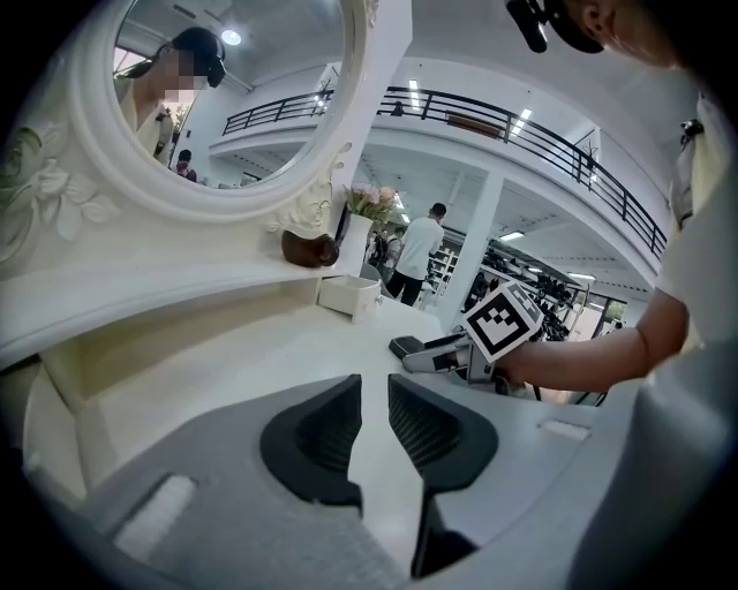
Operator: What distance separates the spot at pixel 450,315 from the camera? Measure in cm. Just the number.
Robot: 232.6
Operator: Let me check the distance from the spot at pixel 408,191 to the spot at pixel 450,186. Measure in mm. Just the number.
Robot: 1349
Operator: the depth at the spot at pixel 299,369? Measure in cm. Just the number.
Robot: 19.8
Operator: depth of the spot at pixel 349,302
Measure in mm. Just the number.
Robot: 359
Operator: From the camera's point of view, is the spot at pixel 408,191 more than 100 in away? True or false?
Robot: true
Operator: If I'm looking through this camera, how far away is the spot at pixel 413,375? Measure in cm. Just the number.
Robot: 25.4
